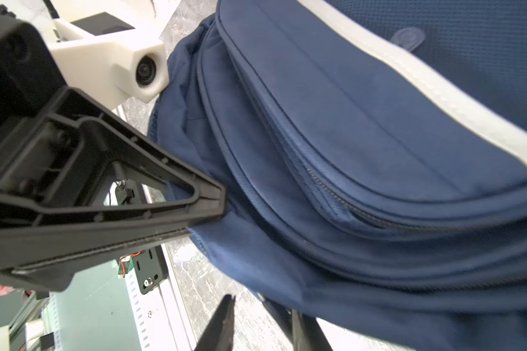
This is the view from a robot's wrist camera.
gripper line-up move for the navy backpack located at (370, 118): Right by 47 mm, then up by 72 mm.
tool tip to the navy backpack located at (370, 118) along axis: 30 mm.
